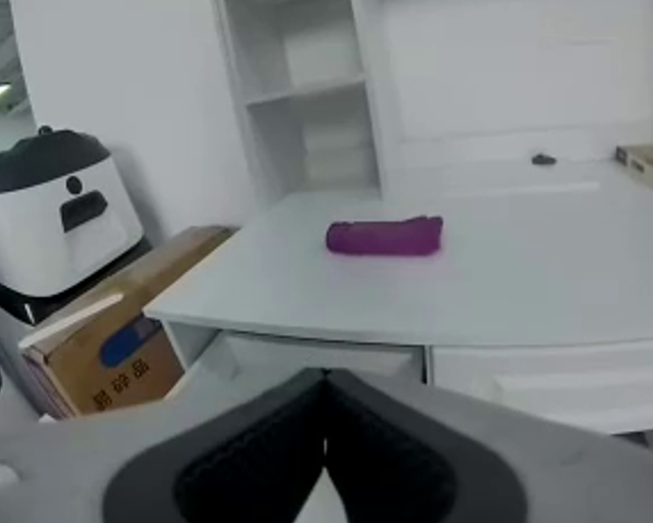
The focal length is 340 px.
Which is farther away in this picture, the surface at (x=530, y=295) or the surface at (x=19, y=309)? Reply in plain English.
That's the surface at (x=19, y=309).
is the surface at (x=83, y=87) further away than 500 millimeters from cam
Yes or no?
Yes
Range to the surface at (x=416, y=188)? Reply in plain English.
It's 685 millimeters away.
